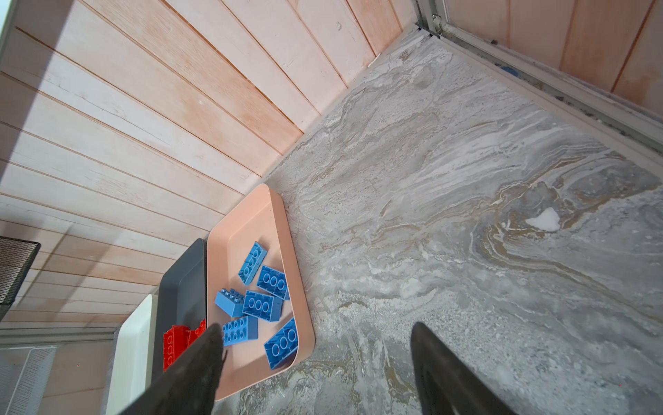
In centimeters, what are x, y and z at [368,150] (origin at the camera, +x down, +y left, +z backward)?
(-7.3, -7.9, -34.5)

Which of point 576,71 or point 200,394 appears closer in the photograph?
point 200,394

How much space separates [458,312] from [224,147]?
0.45m

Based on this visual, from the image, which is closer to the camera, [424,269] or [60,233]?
[424,269]

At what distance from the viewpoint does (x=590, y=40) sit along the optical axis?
0.739ft

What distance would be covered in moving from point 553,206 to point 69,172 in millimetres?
677

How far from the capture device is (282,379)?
310 millimetres

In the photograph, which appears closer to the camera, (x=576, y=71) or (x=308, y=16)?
(x=576, y=71)

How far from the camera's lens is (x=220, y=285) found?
1.419ft

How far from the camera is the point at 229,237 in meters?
0.49

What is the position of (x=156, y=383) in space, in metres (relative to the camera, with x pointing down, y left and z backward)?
(0.048, 0.045, -0.065)

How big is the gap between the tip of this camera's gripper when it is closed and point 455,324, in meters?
0.19

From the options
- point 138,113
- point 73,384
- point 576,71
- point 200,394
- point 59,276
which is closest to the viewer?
point 200,394

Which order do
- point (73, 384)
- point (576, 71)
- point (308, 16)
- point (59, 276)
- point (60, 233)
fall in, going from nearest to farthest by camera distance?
1. point (576, 71)
2. point (308, 16)
3. point (60, 233)
4. point (59, 276)
5. point (73, 384)

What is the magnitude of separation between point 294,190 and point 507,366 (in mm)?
336

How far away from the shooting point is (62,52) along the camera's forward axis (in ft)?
1.00

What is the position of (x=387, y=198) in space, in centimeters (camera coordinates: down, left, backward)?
(-0.5, -9.5, -30.1)

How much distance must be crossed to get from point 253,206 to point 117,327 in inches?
30.26

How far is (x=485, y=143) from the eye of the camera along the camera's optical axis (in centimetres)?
25.0

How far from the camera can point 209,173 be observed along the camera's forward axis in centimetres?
49.3

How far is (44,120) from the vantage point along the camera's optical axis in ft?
1.14

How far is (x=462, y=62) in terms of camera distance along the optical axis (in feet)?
0.96

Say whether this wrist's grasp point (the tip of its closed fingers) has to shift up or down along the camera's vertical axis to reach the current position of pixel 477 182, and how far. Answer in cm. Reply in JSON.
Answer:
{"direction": "up", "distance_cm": 7.1}

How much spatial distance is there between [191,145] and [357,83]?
323 millimetres

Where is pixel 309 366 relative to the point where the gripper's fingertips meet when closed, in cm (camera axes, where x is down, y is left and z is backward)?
(14.3, 0.6, -19.8)

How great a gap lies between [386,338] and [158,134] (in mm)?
460

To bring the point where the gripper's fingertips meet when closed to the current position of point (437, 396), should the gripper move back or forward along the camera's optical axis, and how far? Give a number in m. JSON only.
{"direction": "back", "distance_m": 0.017}
